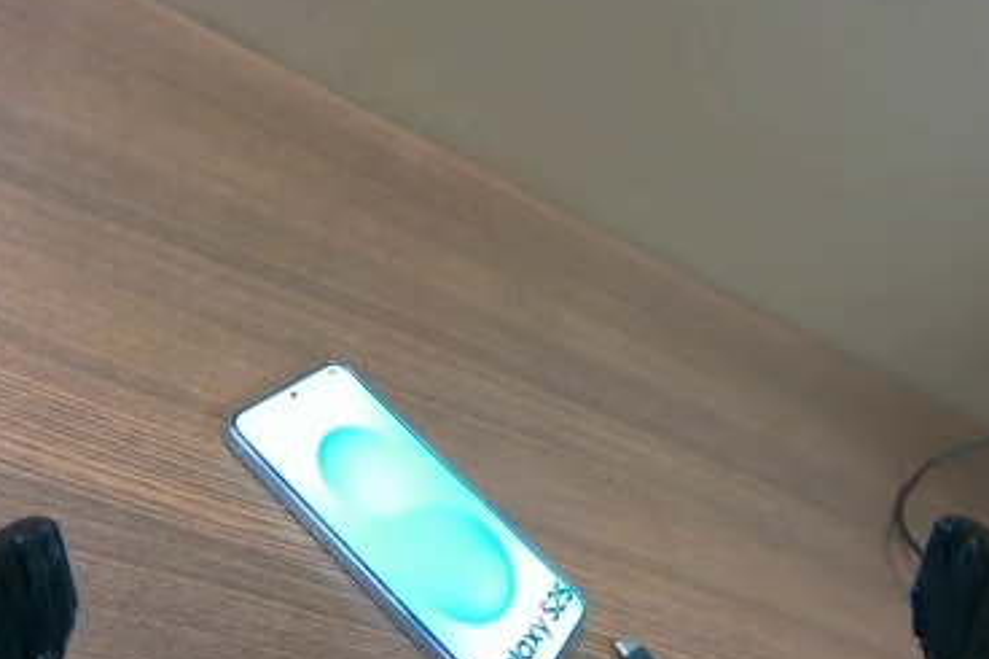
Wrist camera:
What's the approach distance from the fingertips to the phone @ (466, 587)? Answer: 0.158m.
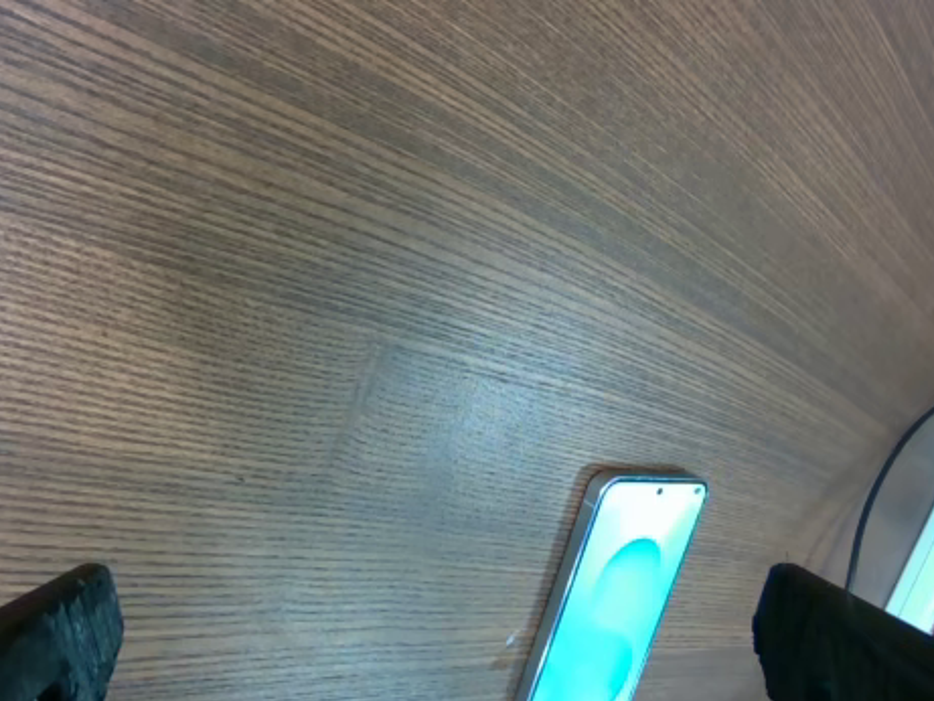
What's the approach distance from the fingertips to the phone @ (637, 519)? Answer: 0.131m.
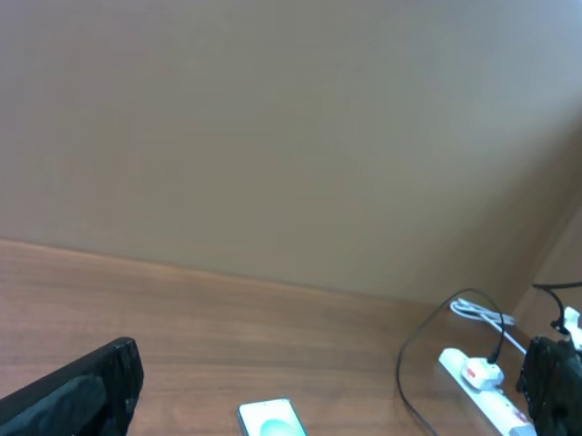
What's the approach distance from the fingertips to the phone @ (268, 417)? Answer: 0.230m.
